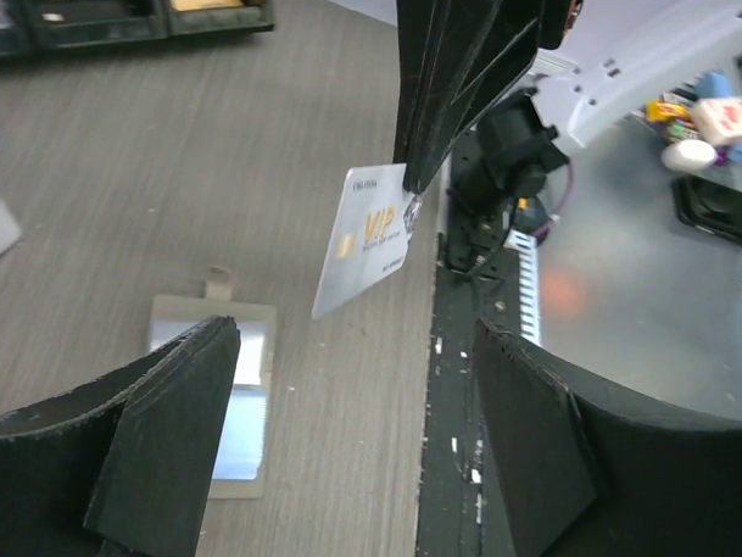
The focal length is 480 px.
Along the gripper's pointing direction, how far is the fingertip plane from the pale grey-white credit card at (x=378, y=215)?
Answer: Approximately 50 mm.
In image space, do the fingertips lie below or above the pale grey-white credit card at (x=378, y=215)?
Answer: Below.
